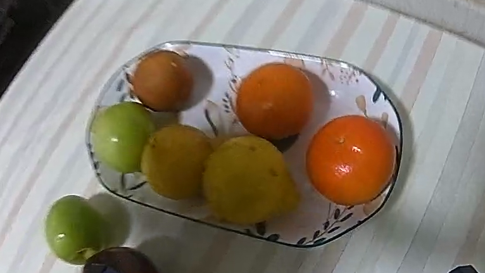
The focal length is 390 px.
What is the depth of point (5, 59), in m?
0.426
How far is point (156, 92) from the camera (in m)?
0.301
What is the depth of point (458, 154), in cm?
29.2
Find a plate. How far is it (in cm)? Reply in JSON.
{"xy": [344, 90], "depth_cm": 31.0}
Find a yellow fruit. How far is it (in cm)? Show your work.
Position in the image: (245, 182)
Edges: (228, 140), (263, 221)
Size in the image = √((263 - 228)² + (221 - 140)²) = 88 px
Actual size ≈ 5.8 cm
Depth = focal length · actual size / size in the image = 390 · 5.8 / 88 = 25.7 cm
